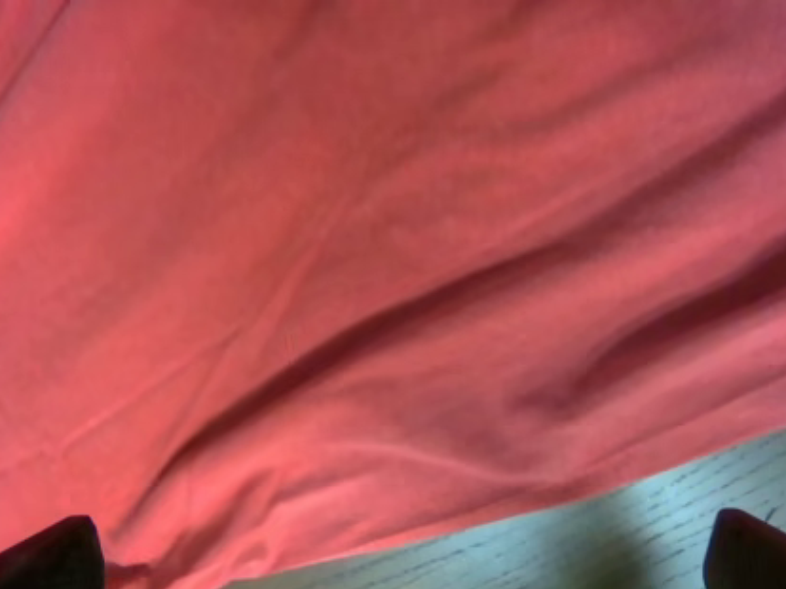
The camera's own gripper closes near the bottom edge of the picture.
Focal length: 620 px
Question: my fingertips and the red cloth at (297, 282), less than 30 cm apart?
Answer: yes

